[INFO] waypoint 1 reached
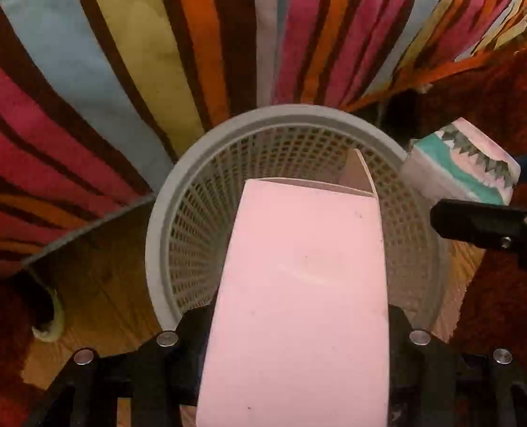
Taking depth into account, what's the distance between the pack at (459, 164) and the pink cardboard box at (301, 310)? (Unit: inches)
4 inches

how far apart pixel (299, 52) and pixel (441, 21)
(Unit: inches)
7 inches

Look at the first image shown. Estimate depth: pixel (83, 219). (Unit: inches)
9 inches

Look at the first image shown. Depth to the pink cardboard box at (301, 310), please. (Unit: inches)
3 inches

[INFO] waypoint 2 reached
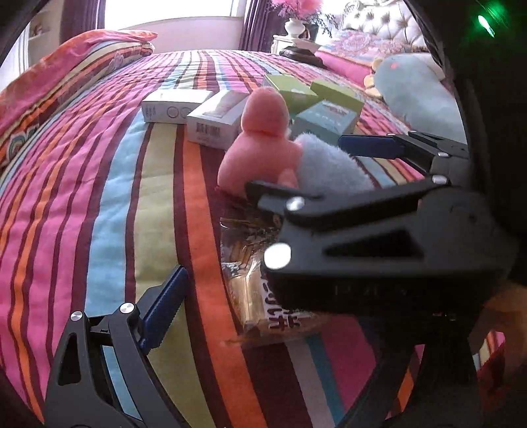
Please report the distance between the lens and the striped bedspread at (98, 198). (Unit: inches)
5 inches

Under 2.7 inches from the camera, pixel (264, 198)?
no

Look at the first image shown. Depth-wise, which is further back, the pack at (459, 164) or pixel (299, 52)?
pixel (299, 52)

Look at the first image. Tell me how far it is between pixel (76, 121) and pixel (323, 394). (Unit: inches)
7 inches

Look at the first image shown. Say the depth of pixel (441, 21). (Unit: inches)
8 inches

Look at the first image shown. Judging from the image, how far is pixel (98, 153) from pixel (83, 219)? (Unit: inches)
4 inches

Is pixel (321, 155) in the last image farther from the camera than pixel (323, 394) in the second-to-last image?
yes

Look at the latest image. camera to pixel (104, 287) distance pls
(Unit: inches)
4 inches

